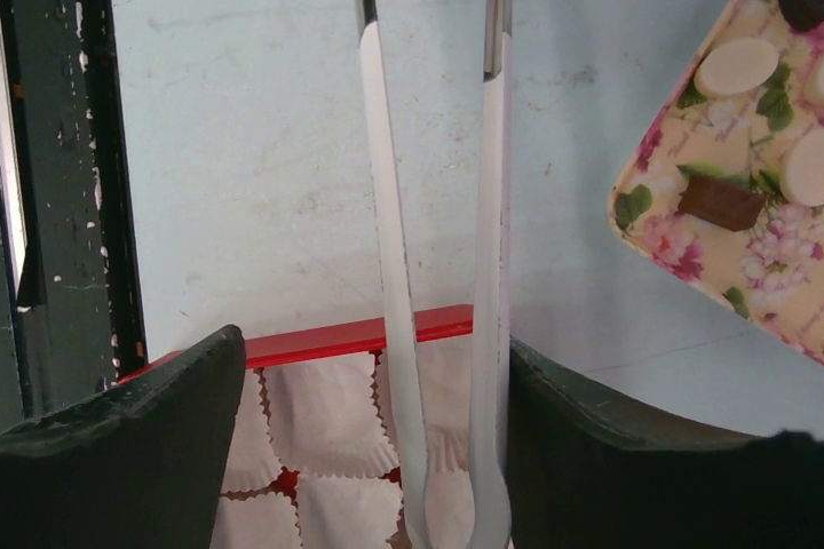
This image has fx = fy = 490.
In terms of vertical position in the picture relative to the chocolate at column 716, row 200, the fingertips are further down.
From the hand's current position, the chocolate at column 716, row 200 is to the right.
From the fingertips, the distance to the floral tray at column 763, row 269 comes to 263 mm.
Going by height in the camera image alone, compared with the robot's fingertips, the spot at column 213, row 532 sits lower.
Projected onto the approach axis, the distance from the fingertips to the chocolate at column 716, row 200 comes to 116 mm.
